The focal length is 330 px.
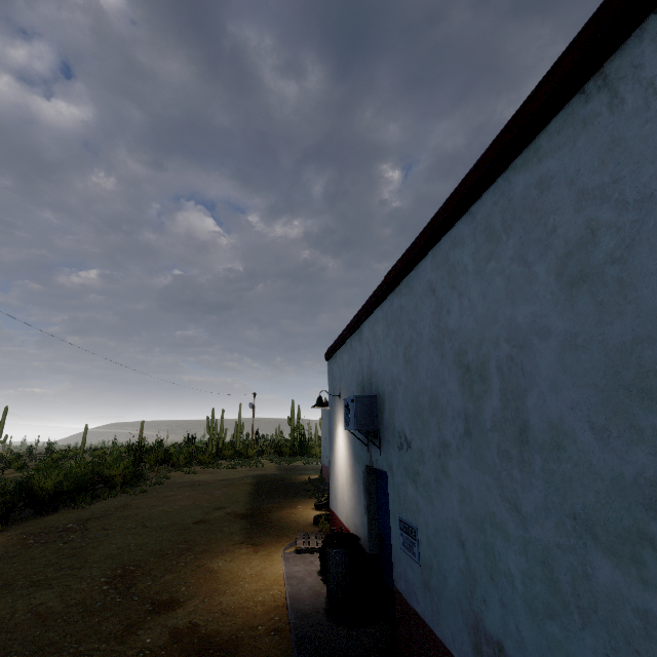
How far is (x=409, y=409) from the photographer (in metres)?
4.24

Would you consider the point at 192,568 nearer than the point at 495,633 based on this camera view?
No

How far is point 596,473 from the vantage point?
71.6 inches

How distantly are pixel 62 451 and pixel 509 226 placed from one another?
8396 cm

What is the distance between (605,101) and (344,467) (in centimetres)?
728

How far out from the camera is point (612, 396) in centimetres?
175

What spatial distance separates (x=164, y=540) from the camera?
345 inches

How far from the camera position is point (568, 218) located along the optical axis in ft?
6.77

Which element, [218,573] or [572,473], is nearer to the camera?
[572,473]

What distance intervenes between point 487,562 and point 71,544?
10.9m

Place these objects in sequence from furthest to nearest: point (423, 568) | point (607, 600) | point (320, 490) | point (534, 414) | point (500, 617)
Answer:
point (320, 490)
point (423, 568)
point (500, 617)
point (534, 414)
point (607, 600)

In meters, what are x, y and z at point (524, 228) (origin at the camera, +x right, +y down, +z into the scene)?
(1.44, -0.74, 2.42)

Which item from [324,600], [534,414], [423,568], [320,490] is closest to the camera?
[534,414]

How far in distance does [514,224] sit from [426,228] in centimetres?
134

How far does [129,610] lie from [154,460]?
27.4m

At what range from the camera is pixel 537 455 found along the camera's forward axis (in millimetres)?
2221

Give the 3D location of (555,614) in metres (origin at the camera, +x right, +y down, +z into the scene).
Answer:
(1.41, 1.77, 2.03)

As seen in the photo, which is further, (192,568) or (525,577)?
(192,568)

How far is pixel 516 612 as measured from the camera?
7.68 feet

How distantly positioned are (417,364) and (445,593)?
91.4 inches

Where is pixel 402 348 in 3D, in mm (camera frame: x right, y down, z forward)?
(1022, 275, 4512)

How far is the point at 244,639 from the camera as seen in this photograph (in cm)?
472

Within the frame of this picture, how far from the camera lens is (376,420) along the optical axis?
5.27 metres
